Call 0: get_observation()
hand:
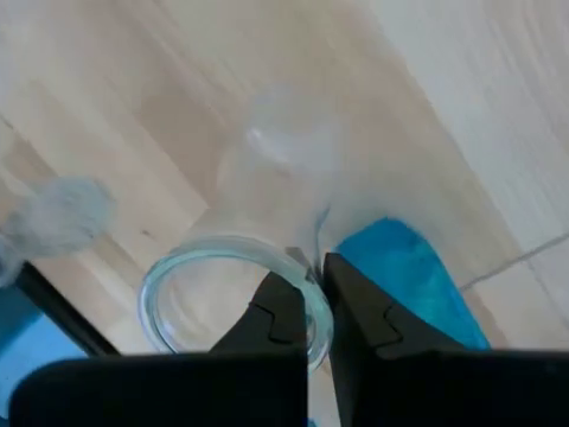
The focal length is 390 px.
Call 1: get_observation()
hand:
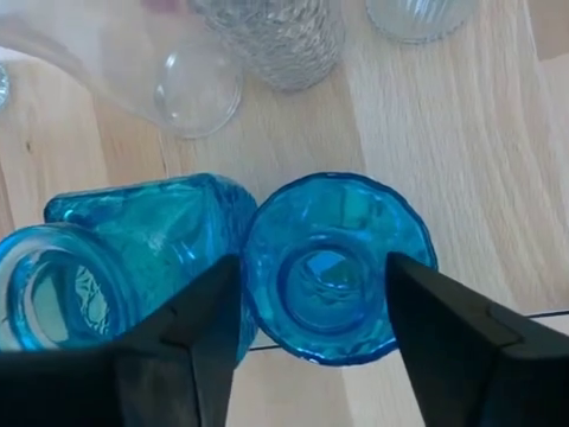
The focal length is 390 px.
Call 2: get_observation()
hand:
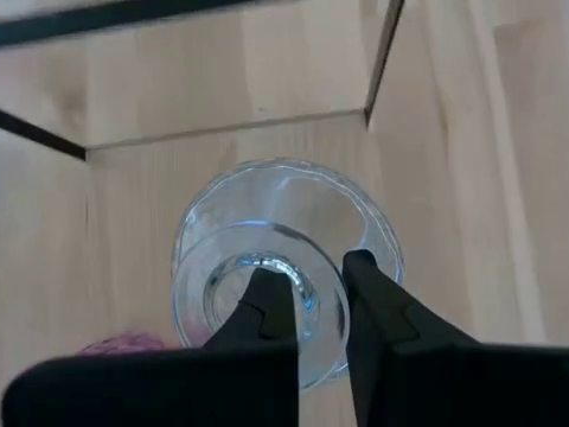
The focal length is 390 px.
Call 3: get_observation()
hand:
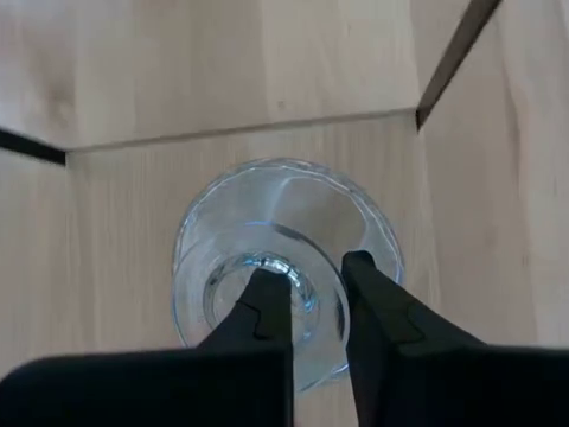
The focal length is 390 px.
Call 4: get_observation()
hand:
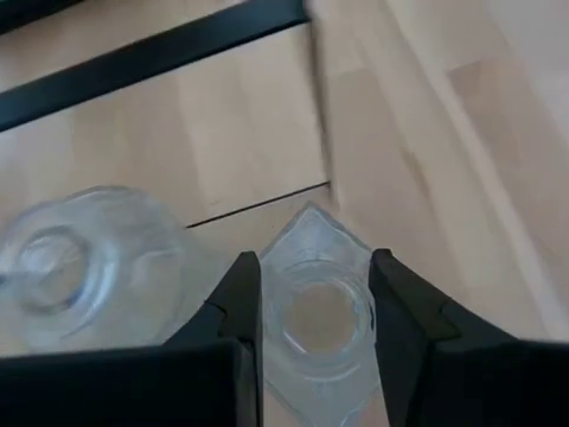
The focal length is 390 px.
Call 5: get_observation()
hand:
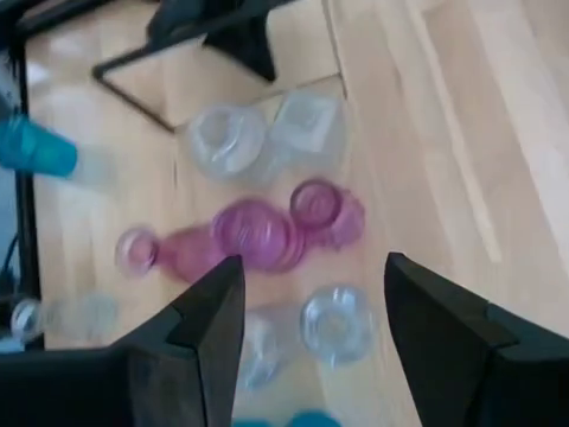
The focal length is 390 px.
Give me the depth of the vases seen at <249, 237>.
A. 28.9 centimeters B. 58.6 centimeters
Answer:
A
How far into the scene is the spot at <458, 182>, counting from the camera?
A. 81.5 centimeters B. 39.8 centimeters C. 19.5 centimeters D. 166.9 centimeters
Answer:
B
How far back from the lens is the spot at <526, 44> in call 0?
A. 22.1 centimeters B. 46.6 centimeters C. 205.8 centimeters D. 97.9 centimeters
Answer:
A
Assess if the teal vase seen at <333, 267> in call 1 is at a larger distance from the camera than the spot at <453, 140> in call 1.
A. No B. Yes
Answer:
A
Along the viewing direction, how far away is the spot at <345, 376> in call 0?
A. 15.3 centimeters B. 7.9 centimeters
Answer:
B
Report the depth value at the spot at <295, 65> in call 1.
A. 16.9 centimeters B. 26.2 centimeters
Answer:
A
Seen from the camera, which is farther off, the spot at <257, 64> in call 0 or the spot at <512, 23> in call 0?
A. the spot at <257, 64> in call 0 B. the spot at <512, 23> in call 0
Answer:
A
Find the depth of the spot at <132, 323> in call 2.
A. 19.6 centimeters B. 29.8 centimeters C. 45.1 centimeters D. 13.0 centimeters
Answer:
B
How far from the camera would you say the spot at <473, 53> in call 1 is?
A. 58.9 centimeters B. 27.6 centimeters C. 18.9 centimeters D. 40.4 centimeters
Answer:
C
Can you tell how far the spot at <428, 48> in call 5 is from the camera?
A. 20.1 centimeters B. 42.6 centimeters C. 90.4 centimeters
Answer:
B
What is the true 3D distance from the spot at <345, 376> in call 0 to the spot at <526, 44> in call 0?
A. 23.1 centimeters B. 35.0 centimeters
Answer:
A
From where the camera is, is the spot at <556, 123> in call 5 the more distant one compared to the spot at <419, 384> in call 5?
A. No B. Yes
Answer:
B
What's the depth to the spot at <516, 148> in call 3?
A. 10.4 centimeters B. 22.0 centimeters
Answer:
B
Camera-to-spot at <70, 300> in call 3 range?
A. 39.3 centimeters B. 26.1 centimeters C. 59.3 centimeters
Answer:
B
